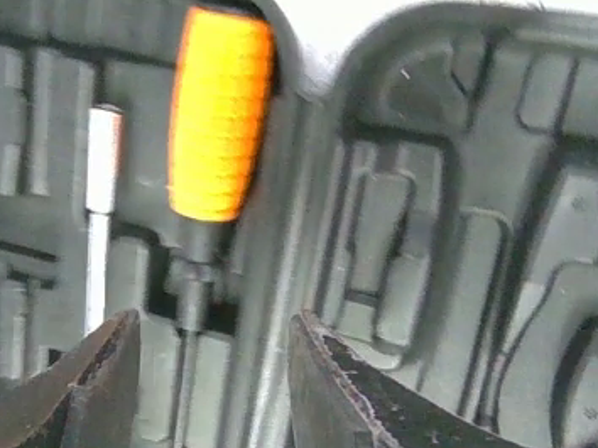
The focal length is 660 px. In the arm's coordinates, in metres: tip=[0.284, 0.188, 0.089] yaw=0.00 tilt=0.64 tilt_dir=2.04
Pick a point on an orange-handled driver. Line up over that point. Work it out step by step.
Orange-handled driver: at (227, 49)
Spot straight below the gripper: (280, 244)
Offset right in the image ≈ -0.015 m
Offset up in the image ≈ 0.058 m
Image right, in the arm's axes = (cos(yaw), sin(yaw)) = (cos(0.00), sin(0.00)) = (1.000, 0.000)
Image up, in the arm's axes = (-sin(yaw), cos(yaw)) = (0.000, 1.000)
Move = offset right × image right + offset up × image up = -0.015 × (1.000, 0.000) + 0.058 × (0.000, 1.000) = (-0.015, 0.058) m
Goal = tip + move = (0.284, 0.188) + (-0.015, 0.058) = (0.269, 0.246) m
Length of the move = √((-0.015)² + 0.058²) = 0.060 m
Lined up before moving (within 0.02 m)? 0.060 ≥ 0.02, so no
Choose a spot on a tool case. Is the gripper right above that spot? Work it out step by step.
Tool case: at (507, 203)
Spot straight below the gripper: (280, 244)
Offset right in the image ≈ 0.065 m
Offset up in the image ≈ 0.015 m
Image right, in the arm's axes = (cos(yaw), sin(yaw)) = (cos(0.00), sin(0.00)) = (1.000, 0.000)
Image up, in the arm's axes = (-sin(yaw), cos(yaw)) = (0.000, 1.000)
Move = offset right × image right + offset up × image up = 0.065 × (1.000, 0.000) + 0.015 × (0.000, 1.000) = (0.065, 0.015) m
Goal = tip + move = (0.284, 0.188) + (0.065, 0.015) = (0.349, 0.203) m
Length of the move = √(0.065² + 0.015²) = 0.067 m
Lined up (within 0.02 m)? 0.067 ≥ 0.02, so no
